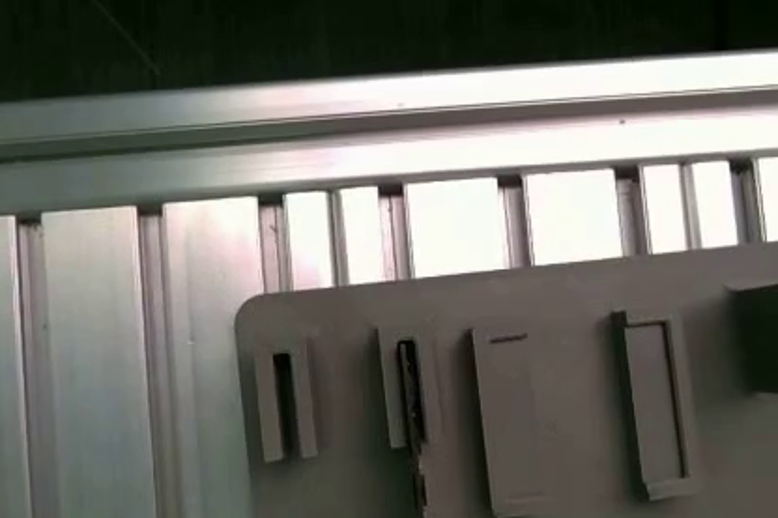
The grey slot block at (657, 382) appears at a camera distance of 23 cm.
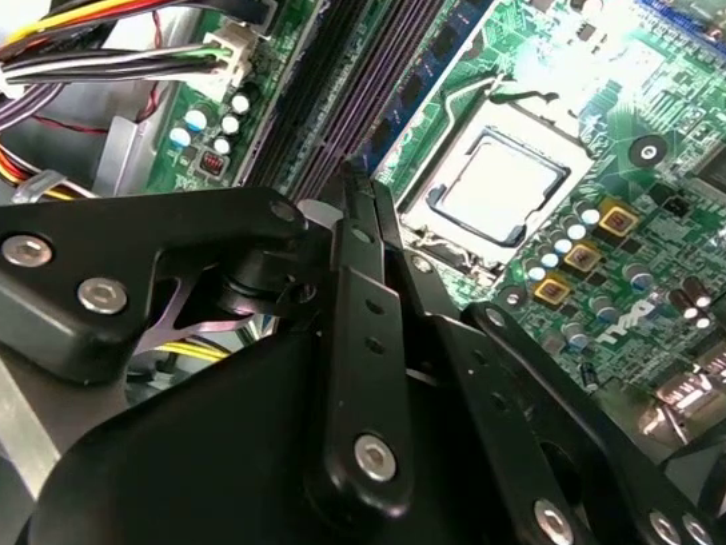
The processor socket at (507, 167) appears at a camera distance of 19 cm.
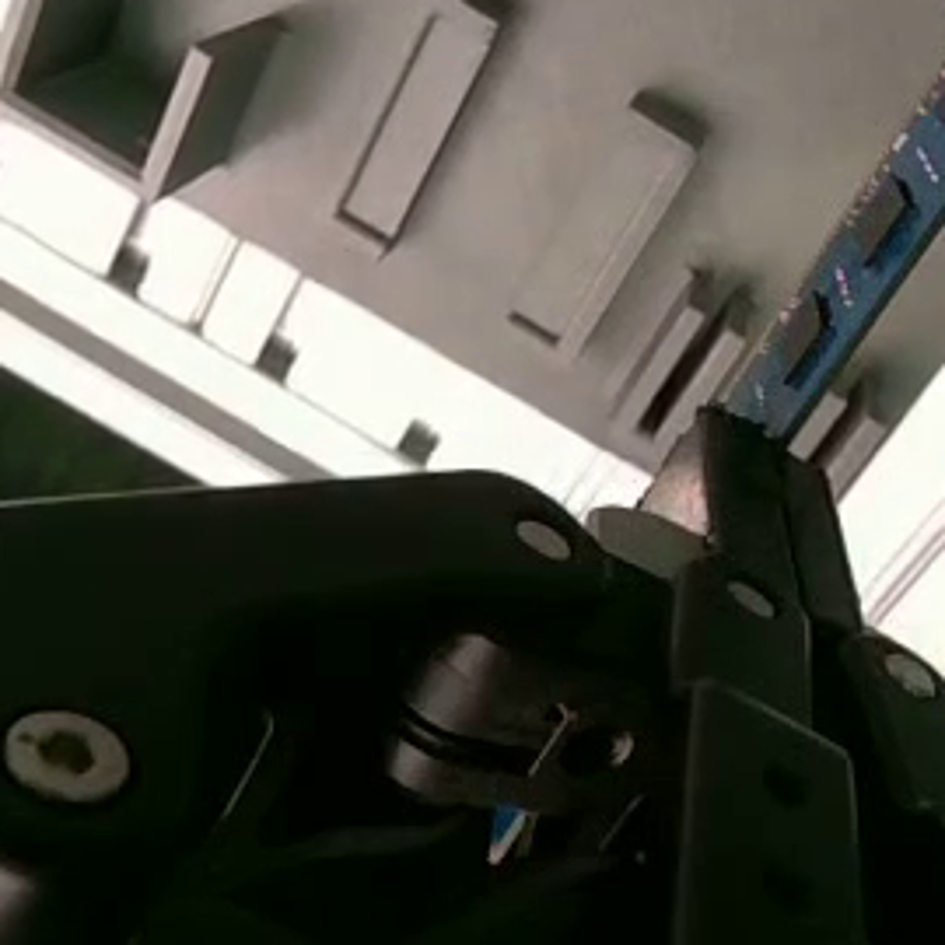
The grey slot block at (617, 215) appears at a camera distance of 30 cm.
